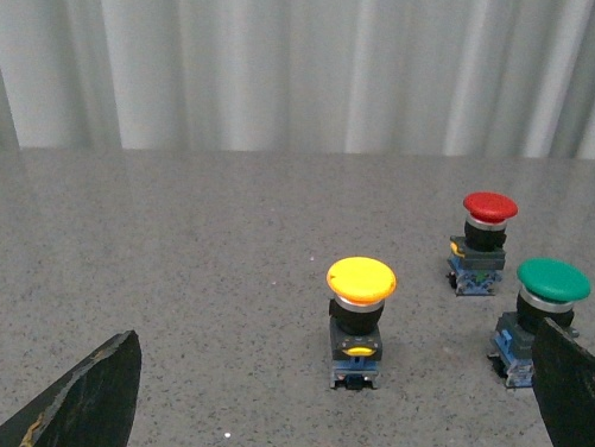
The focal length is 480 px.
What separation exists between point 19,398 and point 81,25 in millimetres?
531

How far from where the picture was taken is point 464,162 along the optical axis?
0.67 metres

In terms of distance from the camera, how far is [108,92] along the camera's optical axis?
0.66m

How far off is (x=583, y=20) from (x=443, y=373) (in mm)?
531

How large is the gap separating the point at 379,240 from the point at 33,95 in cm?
51.9

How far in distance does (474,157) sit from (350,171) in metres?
0.20

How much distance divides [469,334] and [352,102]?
395 millimetres

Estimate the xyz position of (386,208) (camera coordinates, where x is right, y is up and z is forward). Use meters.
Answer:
(0.097, 0.016, 0.521)

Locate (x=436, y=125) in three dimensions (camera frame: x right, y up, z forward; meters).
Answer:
(0.195, 0.137, 0.676)

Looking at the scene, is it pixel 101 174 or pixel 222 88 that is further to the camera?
pixel 222 88

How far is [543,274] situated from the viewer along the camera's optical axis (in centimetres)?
27.7

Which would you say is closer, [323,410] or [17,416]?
[17,416]

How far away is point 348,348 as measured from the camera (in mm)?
271

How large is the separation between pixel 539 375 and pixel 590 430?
0.62 inches

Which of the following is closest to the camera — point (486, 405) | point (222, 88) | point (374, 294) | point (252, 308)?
point (374, 294)

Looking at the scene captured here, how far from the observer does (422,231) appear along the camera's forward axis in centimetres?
47.7

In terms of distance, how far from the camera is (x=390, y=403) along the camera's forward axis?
28.0 centimetres

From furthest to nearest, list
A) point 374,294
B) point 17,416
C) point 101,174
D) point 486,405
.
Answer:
point 101,174, point 486,405, point 374,294, point 17,416

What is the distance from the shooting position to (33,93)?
646 mm

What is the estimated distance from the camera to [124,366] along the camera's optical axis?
8.7 cm

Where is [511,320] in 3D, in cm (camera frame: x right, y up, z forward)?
(13.2, -6.0, 29.3)

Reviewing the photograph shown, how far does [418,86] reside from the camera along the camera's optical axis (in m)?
0.66

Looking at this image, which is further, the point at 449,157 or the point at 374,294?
the point at 449,157
